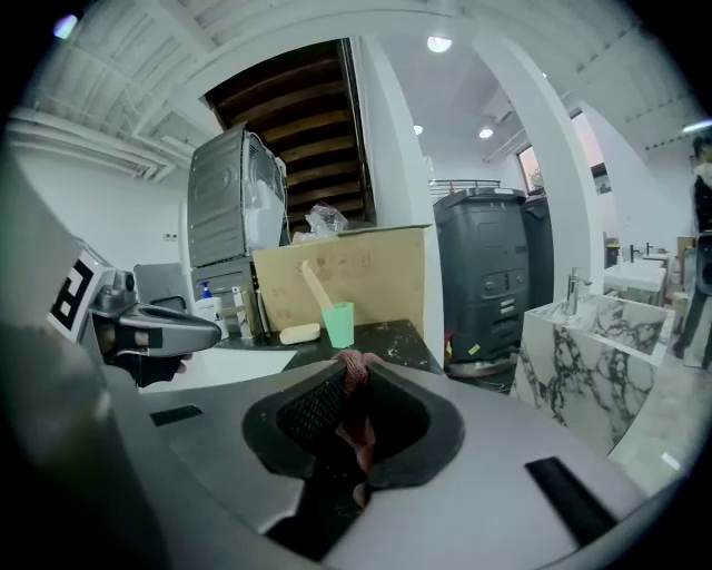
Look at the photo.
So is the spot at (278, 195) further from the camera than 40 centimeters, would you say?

yes

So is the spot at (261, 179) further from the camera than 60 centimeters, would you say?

yes

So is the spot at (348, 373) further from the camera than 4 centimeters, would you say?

yes

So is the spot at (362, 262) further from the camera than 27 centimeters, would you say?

yes

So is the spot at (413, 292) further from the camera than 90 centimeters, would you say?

no

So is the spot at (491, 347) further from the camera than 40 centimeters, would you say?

yes

